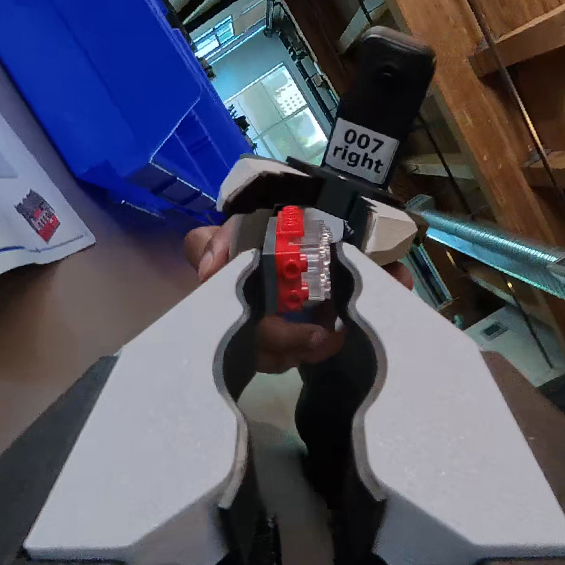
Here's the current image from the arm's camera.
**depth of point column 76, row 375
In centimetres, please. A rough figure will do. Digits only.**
22

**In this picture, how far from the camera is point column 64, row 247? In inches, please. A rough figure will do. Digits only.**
11

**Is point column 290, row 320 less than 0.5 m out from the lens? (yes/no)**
Yes

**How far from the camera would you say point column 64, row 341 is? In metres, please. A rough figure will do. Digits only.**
0.23

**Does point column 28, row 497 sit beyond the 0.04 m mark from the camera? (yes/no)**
Yes

